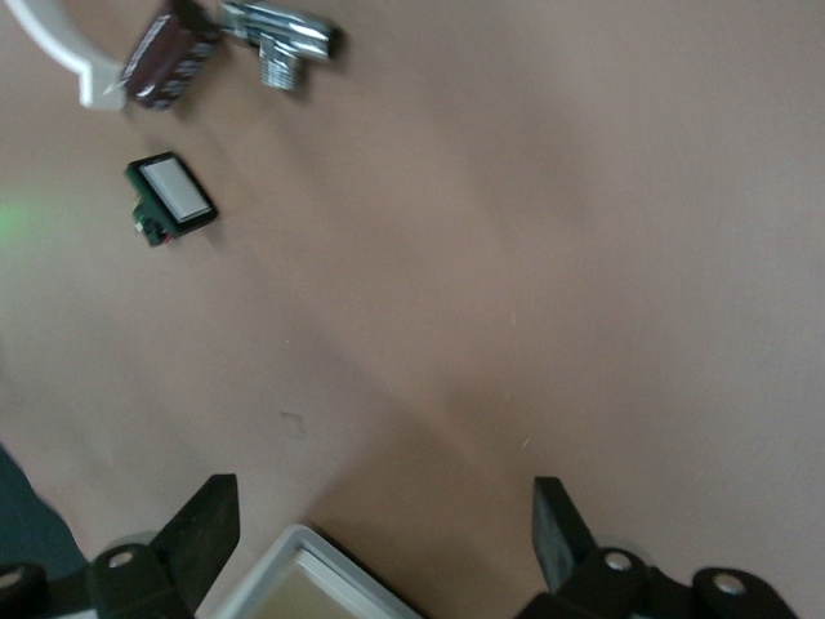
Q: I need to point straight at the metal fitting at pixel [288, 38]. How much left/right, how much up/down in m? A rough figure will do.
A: left: 0.05 metres, up: 0.19 metres
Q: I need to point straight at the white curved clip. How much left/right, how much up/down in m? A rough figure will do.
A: left: 0.21 metres, up: 0.23 metres
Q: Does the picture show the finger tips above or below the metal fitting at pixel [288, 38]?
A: below
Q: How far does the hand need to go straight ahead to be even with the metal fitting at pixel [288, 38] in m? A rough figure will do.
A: 0.10 metres
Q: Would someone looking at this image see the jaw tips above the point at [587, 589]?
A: yes
